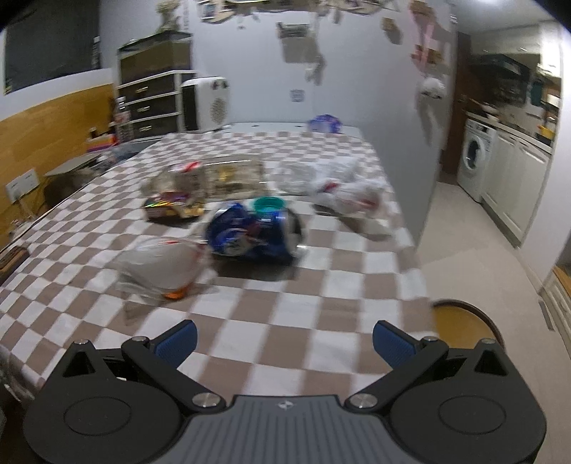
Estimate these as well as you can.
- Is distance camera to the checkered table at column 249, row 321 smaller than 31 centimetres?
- Yes.
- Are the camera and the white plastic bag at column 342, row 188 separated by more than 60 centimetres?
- No.
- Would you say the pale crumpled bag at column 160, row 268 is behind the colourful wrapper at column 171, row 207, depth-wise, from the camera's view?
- No.
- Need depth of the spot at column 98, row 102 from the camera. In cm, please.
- It's roughly 95.8 centimetres from the lens.
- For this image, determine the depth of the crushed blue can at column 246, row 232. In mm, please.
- 262 millimetres, roughly.
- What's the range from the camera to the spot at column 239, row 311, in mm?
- Depth: 238 millimetres.
